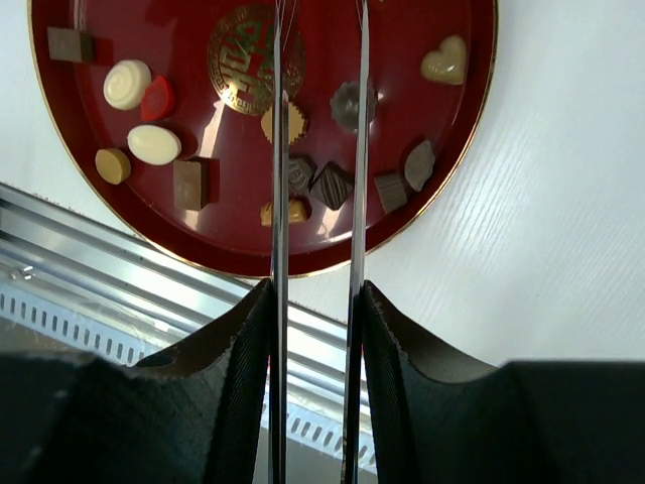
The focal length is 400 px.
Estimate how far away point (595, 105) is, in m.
0.246
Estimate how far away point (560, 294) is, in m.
0.285
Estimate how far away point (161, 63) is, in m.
0.277
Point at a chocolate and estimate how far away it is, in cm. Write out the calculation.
Pixel: (333, 187)
Endpoints: (321, 201), (344, 170)
Span in the image = √((344 - 321)² + (201 - 170)²) = 39 px
True span ≈ 2.6 cm
Distance from the camera = focal length × true span / span in the image = 400 × 2.6 / 39 = 26.7 cm
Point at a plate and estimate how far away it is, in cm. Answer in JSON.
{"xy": [196, 42], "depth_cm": 26.9}
